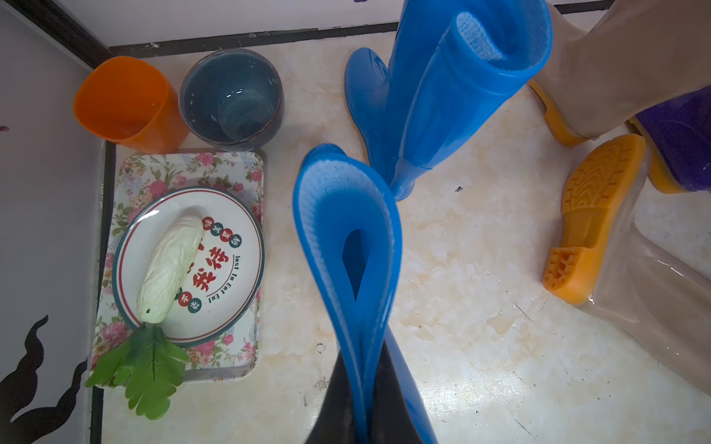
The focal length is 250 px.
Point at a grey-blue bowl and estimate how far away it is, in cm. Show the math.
Pixel: (230, 102)
Edges: (227, 50), (235, 150)
Apparent size = √((235 − 227)² + (150 − 50)²) = 100 px
True size ≈ 14.1 cm
Depth = focal length × true size ÷ apparent size = 250 × 14.1 ÷ 100 = 35.2 cm
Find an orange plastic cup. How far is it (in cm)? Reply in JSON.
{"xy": [127, 110], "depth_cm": 36.7}
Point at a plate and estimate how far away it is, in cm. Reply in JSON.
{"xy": [223, 278], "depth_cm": 34.9}
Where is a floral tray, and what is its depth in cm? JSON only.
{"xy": [223, 358], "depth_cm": 33.6}
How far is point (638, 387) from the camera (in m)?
0.35
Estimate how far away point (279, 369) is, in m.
0.34
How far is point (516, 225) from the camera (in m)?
0.39
